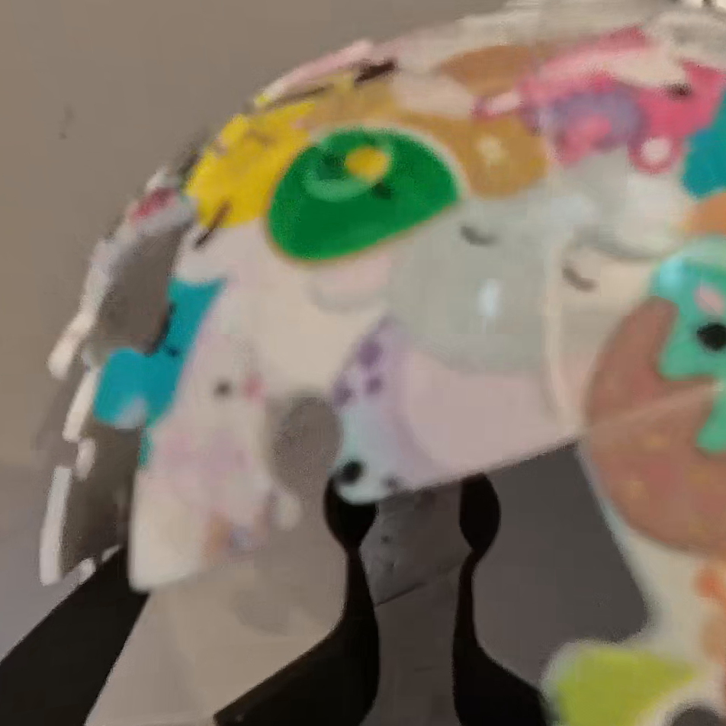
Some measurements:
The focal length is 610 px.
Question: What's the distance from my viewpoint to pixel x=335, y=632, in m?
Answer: 0.073

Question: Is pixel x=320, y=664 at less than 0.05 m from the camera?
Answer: no

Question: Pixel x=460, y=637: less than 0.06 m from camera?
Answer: no

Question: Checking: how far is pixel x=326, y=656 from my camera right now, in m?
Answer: 0.070

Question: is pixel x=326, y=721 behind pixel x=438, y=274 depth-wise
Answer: yes

